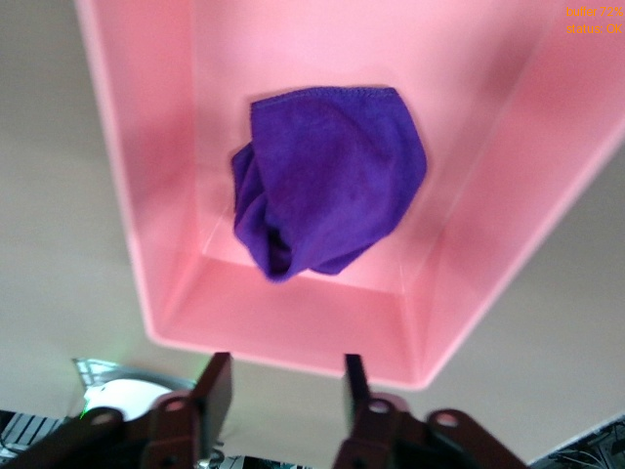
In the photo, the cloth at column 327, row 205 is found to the right of the gripper.
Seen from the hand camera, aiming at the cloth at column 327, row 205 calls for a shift up.
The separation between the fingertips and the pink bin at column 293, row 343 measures 17.9 centimeters.
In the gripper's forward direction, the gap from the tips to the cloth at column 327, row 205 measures 11.8 centimeters.
